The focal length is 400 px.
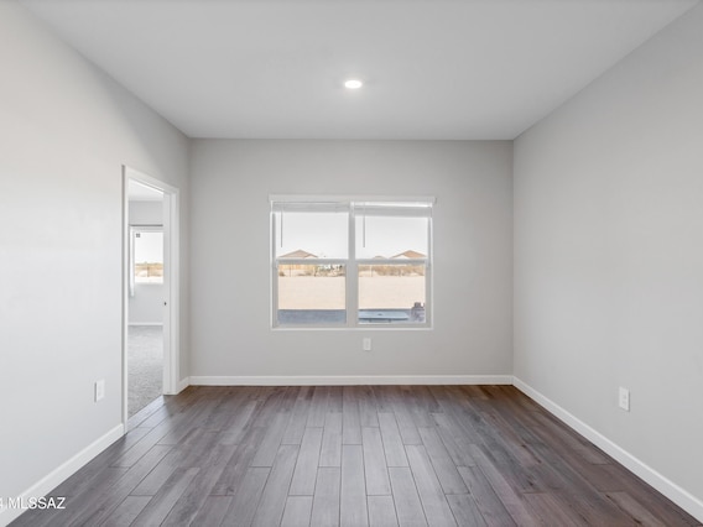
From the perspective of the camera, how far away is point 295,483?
238cm

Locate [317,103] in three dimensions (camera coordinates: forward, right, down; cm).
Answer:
(329, -28, -130)

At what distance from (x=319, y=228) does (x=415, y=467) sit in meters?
2.60

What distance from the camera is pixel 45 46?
2.28m

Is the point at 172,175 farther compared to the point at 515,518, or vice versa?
the point at 172,175

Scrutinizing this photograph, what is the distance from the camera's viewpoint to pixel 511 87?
3.01 meters

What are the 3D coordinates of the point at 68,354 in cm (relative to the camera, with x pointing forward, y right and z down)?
(245, -170, 55)

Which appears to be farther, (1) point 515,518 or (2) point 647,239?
(2) point 647,239

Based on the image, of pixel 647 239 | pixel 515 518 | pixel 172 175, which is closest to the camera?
pixel 515 518

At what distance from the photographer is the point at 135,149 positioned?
3.21 meters

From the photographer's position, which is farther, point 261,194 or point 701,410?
point 261,194

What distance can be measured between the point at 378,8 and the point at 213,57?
114cm

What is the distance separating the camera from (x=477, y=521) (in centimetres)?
202

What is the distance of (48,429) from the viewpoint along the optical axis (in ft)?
7.52

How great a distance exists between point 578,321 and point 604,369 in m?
0.44

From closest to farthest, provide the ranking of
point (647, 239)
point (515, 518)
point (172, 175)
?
1. point (515, 518)
2. point (647, 239)
3. point (172, 175)

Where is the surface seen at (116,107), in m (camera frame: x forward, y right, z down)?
(2.96, -1.71, -1.14)

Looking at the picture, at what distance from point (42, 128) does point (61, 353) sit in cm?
128

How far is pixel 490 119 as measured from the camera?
366cm

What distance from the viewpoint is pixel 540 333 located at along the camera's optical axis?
3.75 metres

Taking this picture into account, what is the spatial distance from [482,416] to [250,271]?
8.61 ft

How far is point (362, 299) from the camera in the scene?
4.45 meters

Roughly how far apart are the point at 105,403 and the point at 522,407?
3.36 meters
